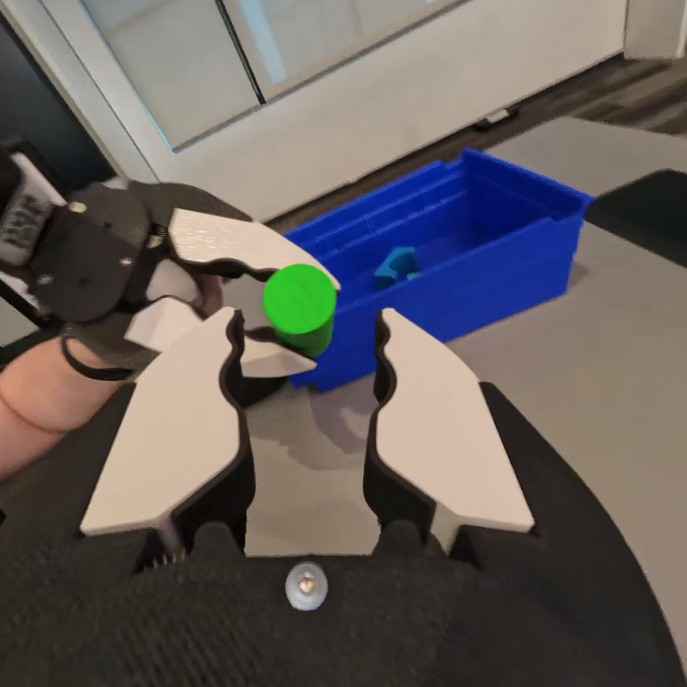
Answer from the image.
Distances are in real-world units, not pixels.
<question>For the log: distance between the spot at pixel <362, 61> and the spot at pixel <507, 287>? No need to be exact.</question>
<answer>Straight line: 269 cm.</answer>
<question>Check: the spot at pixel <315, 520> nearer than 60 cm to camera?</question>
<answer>Yes</answer>
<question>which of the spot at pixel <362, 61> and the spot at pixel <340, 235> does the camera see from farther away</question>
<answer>The farther one is the spot at pixel <362, 61>.</answer>
